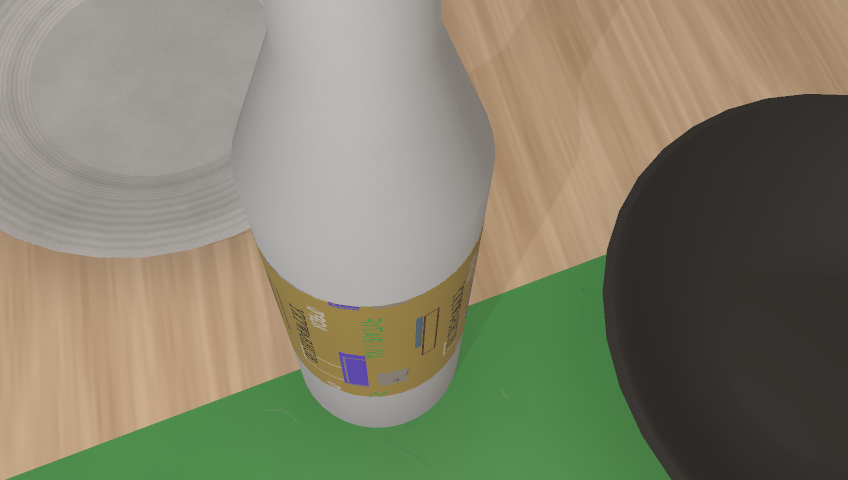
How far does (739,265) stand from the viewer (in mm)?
324

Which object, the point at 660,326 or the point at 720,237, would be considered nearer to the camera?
the point at 660,326

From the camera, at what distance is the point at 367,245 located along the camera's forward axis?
16.9 centimetres

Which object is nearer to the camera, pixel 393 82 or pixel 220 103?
pixel 393 82

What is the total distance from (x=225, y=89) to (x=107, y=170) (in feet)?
0.200

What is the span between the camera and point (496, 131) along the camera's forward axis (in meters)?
0.356

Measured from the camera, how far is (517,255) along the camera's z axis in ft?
1.079

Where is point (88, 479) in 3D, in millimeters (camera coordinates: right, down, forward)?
(-117, 84, 285)

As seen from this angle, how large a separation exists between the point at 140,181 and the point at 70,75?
2.65 inches

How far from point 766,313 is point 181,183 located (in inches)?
9.33

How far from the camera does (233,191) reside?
1.070 ft

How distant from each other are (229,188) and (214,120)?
0.040 metres

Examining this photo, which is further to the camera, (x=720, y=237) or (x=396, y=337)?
(x=720, y=237)

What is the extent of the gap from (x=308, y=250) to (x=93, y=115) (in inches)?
8.65

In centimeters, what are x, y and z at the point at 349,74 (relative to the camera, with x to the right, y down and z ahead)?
(-1.3, -2.8, 13.9)

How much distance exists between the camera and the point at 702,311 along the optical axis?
31.4 centimetres

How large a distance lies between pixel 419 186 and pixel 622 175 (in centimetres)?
20.4

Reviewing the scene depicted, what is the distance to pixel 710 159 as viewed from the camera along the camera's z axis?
31.3cm

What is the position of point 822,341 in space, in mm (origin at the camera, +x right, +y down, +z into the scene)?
(152, 39, 311)

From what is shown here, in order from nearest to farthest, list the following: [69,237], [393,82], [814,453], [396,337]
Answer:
1. [393,82]
2. [396,337]
3. [814,453]
4. [69,237]

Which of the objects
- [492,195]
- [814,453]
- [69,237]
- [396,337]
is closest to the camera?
[396,337]

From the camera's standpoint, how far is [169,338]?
1.015 feet

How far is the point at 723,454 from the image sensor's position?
11.23 inches
